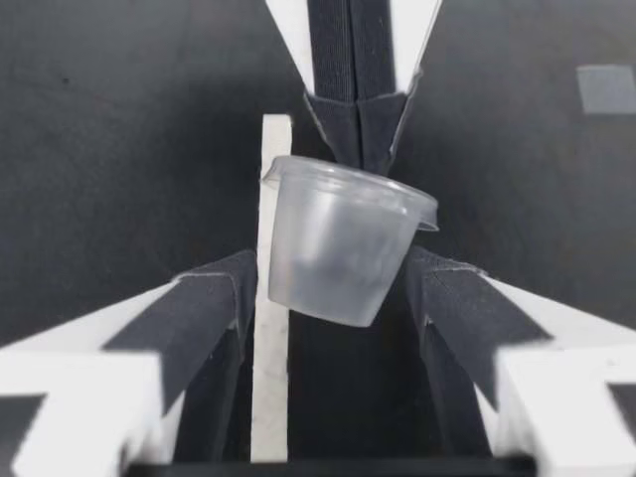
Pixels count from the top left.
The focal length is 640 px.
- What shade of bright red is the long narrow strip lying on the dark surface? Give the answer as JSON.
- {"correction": "The long narrow strip is not red", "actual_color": "white or off-white"}
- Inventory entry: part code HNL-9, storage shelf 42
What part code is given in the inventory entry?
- The part code is HNL-9.
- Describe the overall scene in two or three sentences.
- A small translucent cup with a lipped rim is in the middle of the view, with black and white gripper parts around it. Behind it is a dark, slightly marked surface with a long pale strip running across it. A small grey patch is visible near the upper right edge.
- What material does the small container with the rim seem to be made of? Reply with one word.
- Plastic
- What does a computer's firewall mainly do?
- Blocks unwanted network traffic
- How far apart are the narrow white strip near (271, 343) and the cup near (343, 243) in real space, point to point, in cm?
- 5.6 cm
- What margin of depth does point (49, 171) have over the cup near (343, 243), in cm?
- 6.2 cm
